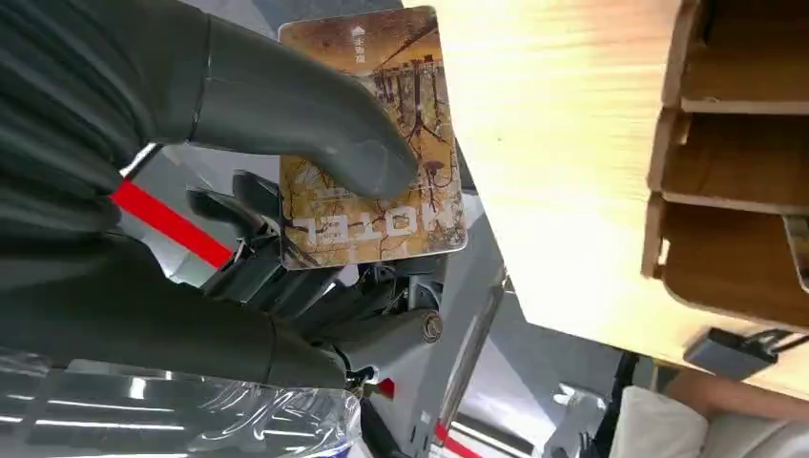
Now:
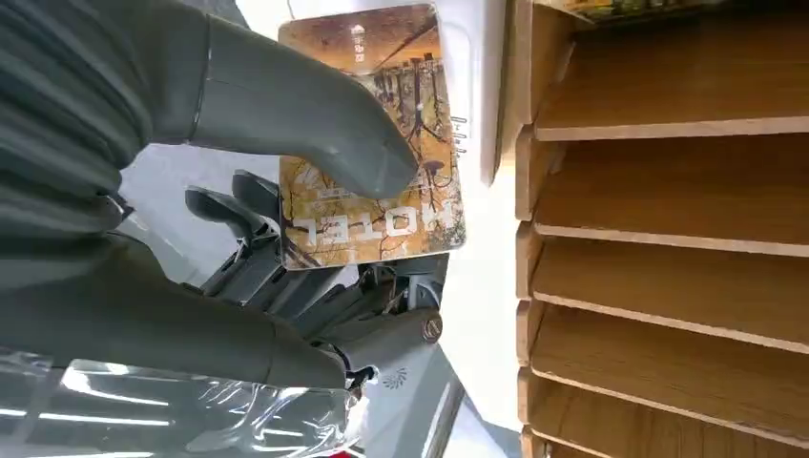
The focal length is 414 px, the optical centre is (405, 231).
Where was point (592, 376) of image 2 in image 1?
[769, 97]
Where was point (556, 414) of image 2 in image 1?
[694, 178]
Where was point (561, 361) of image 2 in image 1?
[722, 91]
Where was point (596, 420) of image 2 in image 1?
[748, 177]
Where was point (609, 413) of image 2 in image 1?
[764, 170]
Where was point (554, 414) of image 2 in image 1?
[692, 178]
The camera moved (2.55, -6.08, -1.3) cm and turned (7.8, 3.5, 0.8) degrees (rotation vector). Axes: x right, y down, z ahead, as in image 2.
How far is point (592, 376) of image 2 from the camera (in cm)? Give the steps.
In image 1: (769, 97)
Lens distortion: small
With the camera's turn undone = (769, 97) rotated by (-7.8, -3.5, -0.8) degrees = (714, 157)
Disparity in y = 157 - 376 = -219 px
Pixels from centre = 157 - 231 = -74 px
Depth = (focal length · move down - pixels from centre · move ahead) / disparity = (414 · (-6.08) - (-74) · (-1.3)) / (-219) = (-2517.12 - 96.2) / (-219) = -2613.32 / (-219) = 11.9 cm
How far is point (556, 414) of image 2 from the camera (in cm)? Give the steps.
In image 1: (694, 178)
Lens distortion: small
With the camera's turn undone = (694, 178) rotated by (-7.8, -3.5, -0.8) degrees = (655, 232)
Disparity in y = 232 - 414 = -182 px
Pixels from centre = 232 - 231 = 1 px
Depth = (focal length · move down - pixels from centre · move ahead) / disparity = (414 · (-6.08) - 1 · (-1.3)) / (-182) = (-2517.12 - (-1.3)) / (-182) = -2515.82 / (-182) = 13.8 cm
